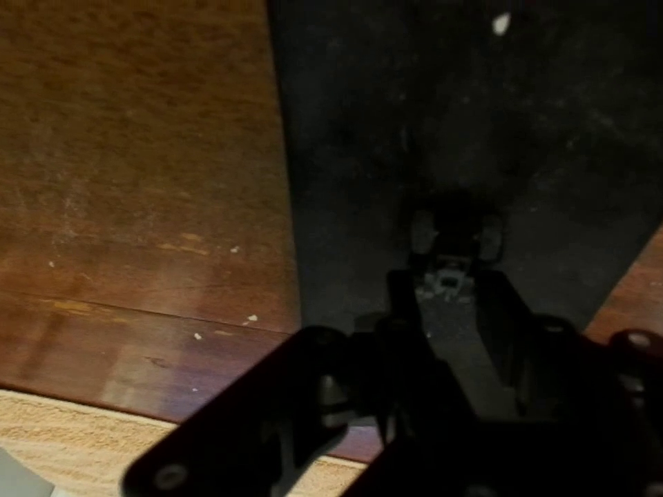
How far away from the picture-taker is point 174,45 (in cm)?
13.1

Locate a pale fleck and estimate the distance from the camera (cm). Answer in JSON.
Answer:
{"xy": [501, 25], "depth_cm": 11.3}

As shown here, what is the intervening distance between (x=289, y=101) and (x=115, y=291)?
141 mm

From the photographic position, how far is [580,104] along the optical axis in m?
0.126

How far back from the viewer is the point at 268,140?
151 millimetres

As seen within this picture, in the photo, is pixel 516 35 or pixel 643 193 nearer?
pixel 516 35

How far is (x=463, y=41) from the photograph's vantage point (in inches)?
4.63

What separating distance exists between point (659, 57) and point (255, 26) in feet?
0.311

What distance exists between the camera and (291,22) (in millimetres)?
121

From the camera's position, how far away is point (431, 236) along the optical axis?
15.8 centimetres

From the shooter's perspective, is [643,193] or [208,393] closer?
[643,193]

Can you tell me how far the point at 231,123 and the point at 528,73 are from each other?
81mm

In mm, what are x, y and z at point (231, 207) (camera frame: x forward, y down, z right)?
(177, -14, -34)

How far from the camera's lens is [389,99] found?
0.132 m

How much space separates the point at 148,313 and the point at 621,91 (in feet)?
0.696

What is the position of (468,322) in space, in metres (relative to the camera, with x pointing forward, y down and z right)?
(0.189, 0.028, 0.052)

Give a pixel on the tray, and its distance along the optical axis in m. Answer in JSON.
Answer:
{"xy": [548, 151], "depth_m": 0.137}

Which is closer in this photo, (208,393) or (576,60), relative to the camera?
(576,60)

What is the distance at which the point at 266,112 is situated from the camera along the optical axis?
14.3 cm
